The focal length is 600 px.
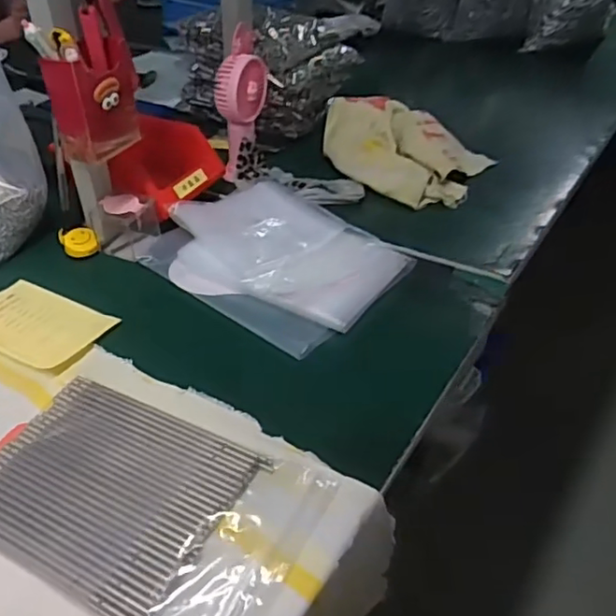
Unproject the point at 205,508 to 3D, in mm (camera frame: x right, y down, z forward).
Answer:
(-77, 150, 426)

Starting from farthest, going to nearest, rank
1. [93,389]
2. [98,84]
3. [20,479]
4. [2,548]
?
1. [98,84]
2. [93,389]
3. [20,479]
4. [2,548]

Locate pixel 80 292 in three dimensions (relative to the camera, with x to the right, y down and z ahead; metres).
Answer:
(-0.254, -0.018, 0.645)

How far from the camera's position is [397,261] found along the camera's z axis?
663mm

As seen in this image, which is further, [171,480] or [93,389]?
[93,389]

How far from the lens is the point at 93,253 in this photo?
0.694m

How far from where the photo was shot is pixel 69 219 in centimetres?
72.3

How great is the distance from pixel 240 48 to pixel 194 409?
47.6cm

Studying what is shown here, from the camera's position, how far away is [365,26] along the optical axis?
1395 mm

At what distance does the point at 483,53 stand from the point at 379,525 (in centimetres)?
112.7

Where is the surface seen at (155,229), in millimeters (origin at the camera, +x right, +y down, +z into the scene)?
(-184, -92, 710)

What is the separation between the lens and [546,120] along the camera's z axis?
1.335 m

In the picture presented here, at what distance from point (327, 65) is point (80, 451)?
0.680 m

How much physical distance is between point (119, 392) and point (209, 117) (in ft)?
1.897

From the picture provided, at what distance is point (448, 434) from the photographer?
910 mm

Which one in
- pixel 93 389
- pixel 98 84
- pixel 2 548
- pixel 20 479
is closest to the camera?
pixel 2 548

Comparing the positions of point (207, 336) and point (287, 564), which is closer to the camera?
point (287, 564)

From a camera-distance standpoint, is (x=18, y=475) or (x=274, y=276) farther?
(x=274, y=276)

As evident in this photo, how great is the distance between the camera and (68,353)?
0.556 m

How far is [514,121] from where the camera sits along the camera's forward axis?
1382mm

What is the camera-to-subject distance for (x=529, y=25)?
4.117ft

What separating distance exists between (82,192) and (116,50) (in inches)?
6.28

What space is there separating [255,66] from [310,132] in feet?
0.534
